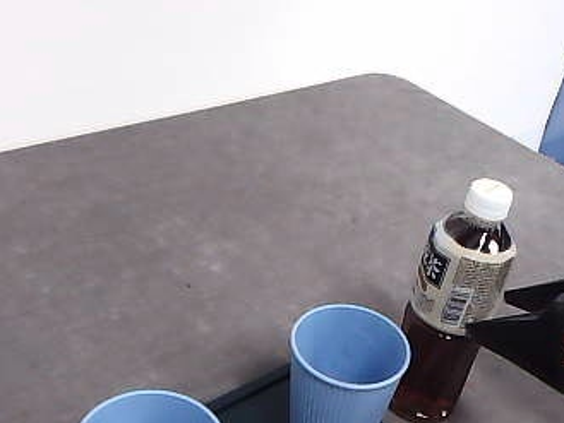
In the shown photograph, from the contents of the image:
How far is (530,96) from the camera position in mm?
1661

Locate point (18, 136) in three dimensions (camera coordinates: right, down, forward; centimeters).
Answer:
(-28.7, -8.1, 88.8)

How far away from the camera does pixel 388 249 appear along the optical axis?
83.7cm

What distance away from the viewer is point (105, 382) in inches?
24.42

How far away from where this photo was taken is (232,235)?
2.678 feet

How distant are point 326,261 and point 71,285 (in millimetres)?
251

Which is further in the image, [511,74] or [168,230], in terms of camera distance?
[511,74]

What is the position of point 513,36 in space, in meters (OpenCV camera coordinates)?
(0.438, -0.331, 1.478)

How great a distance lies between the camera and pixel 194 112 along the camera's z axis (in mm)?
1035

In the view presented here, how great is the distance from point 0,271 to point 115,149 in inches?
9.88

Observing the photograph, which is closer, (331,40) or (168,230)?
(168,230)

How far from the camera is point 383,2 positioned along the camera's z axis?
1174 millimetres

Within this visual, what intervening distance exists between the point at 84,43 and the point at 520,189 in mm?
555

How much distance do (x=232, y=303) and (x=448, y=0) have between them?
768 millimetres

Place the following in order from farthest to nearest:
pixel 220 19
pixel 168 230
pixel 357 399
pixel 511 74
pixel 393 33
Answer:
pixel 511 74 > pixel 393 33 > pixel 220 19 > pixel 168 230 > pixel 357 399

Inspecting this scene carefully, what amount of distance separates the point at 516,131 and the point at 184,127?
37.38 inches

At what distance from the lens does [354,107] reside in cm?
113.0

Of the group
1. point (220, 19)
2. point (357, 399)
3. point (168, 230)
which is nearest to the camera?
point (357, 399)

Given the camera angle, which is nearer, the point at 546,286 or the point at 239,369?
the point at 546,286

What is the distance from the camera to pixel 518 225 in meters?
0.920

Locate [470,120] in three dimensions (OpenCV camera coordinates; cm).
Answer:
(28.1, -13.5, 115.5)

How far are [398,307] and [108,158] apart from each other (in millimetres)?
378

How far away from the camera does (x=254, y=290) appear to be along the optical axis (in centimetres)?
74.4
